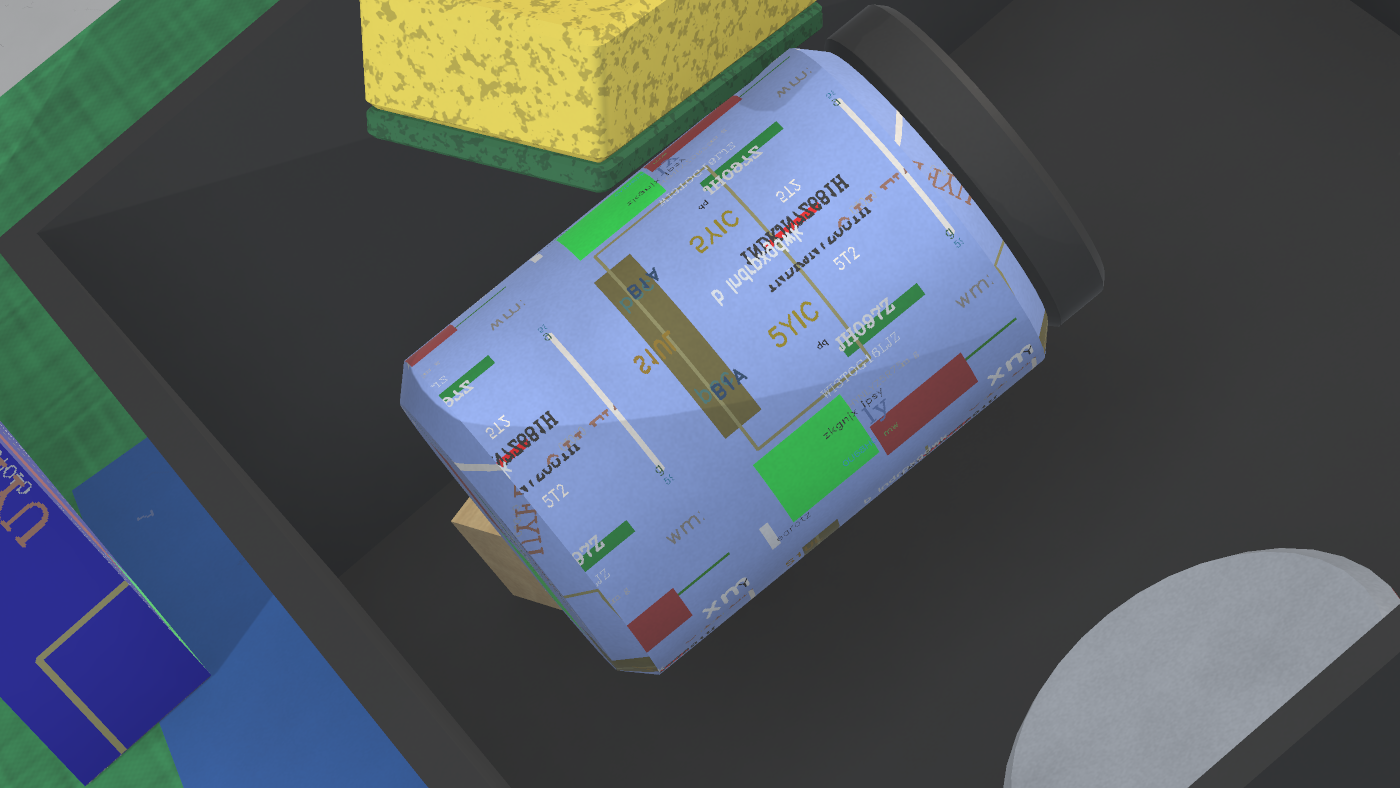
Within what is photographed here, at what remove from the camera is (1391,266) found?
116.2 cm

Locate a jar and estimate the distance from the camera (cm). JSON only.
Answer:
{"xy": [753, 336], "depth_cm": 112.1}

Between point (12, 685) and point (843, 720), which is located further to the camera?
point (12, 685)

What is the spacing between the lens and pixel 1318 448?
113.8cm

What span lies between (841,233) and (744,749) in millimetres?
114

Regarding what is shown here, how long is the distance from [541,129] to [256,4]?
356mm

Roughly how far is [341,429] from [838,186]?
7.05 inches

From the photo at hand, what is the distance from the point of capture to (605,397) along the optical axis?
111.9 cm

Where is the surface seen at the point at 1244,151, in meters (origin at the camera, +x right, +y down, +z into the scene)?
(0.114, -0.051, 1.211)

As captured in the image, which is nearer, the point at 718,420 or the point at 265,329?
the point at 718,420

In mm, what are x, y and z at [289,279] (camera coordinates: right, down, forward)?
(-88, -25, 1240)

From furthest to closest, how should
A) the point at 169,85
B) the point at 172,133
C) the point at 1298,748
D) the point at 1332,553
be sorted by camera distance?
1. the point at 169,85
2. the point at 172,133
3. the point at 1332,553
4. the point at 1298,748

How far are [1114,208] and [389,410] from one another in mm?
167

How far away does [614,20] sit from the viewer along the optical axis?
1.107m

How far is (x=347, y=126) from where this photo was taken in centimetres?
123.0

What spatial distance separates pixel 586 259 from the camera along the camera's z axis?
1136mm

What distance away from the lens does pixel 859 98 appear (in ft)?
3.714

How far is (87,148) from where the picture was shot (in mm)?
1457
